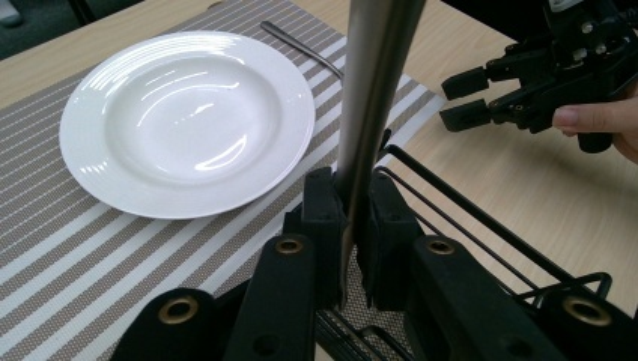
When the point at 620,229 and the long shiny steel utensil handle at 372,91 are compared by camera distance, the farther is the point at 620,229.
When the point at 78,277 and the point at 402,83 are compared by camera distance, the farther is the point at 402,83.
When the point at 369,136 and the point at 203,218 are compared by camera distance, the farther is the point at 203,218.
